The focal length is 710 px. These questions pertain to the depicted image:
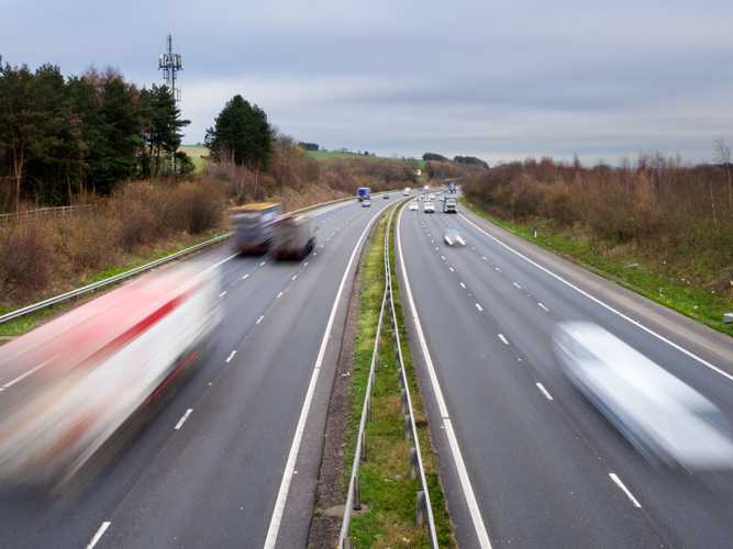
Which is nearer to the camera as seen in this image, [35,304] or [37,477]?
[37,477]

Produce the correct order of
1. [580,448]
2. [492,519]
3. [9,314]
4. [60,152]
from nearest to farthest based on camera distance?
[492,519] → [580,448] → [9,314] → [60,152]

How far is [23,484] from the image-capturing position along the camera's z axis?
12.4 meters

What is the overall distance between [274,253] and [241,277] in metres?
6.93

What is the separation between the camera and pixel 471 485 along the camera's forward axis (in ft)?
41.2

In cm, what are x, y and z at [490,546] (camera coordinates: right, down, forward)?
(183, 400, 1044)

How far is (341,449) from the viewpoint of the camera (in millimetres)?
14387

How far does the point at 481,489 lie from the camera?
40.7 feet

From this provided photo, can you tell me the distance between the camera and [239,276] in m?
37.8

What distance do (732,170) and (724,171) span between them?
0.66 m

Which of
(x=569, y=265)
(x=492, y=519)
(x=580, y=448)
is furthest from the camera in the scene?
(x=569, y=265)

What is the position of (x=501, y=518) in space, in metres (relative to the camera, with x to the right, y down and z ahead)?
(2.15, 3.89, 11.29)

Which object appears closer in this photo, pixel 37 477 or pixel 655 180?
pixel 37 477

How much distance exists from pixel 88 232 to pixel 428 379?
26372 millimetres

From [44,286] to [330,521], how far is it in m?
23.9

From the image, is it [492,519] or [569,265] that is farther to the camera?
[569,265]

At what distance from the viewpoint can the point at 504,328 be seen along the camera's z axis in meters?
25.2

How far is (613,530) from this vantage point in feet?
35.5

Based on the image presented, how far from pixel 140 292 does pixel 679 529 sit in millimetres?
13642

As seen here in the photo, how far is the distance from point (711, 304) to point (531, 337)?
11069mm

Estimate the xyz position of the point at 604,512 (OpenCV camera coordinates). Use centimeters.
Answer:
(386, 385, 1143)

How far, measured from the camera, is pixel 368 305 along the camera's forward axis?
97.3ft

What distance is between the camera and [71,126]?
185 ft
